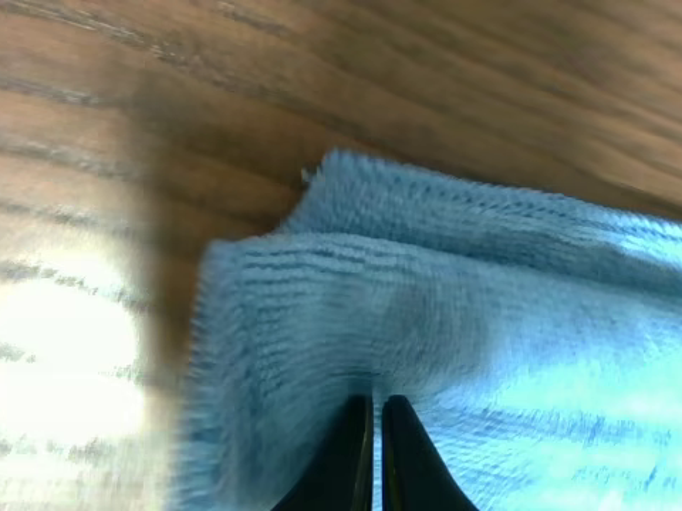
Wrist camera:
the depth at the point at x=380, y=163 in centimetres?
9.2
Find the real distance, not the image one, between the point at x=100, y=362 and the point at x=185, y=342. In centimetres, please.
1.7
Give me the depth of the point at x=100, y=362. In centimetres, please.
9.3
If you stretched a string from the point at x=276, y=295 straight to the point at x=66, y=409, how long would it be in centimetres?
4.8
